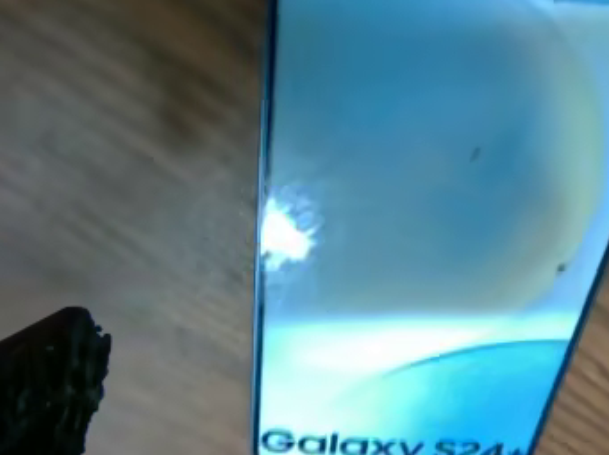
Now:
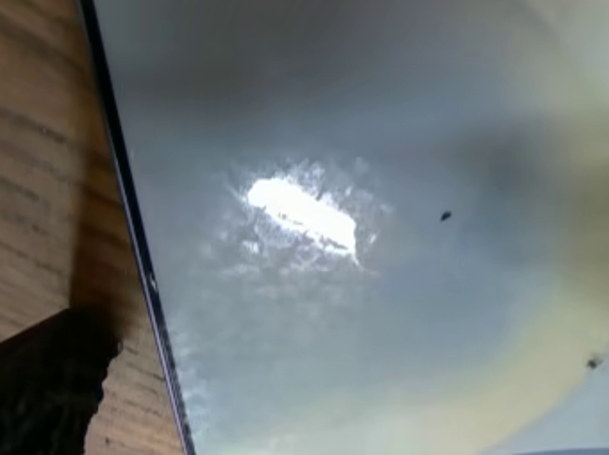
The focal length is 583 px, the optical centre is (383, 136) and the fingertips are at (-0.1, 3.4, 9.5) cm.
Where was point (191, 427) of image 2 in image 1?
[269, 310]
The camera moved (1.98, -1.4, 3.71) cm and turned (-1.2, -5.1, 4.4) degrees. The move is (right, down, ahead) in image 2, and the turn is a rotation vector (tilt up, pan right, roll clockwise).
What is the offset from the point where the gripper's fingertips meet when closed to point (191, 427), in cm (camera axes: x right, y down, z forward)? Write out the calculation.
Match in image 1: (269, 310)
Lens distortion: small
With the camera's turn undone = (269, 310) rotated by (1.2, 5.1, -4.4) degrees = (335, 301)
Disparity in x = 335 − 191 = 144 px
Pixels from centre = 335 − 383 = -48 px
Depth = (focal length × move right − pixels from centre × move ahead) ÷ disparity = (583 × 1.98 − (-48) × 3.71) ÷ 144 = (1154.34 − (-178.08)) ÷ 144 = 1332.42 ÷ 144 = 9.3 cm
Right of the camera = (x − centre x) × depth ÷ focal length = (191 − 383) × 9.3 ÷ 583 = -3.1 cm
Down from the camera = (y − centre y) × depth ÷ focal length = (427 − 136) × 9.3 ÷ 583 = 4.6 cm
Offset = (right, down, depth) − fingertips = (-3.1, 4.6, 9.3) − (-0.1, 3.4, 9.5) = (-3.0, 1.2, -0.2) cm
Would closing now pinch that exact spot? maybe
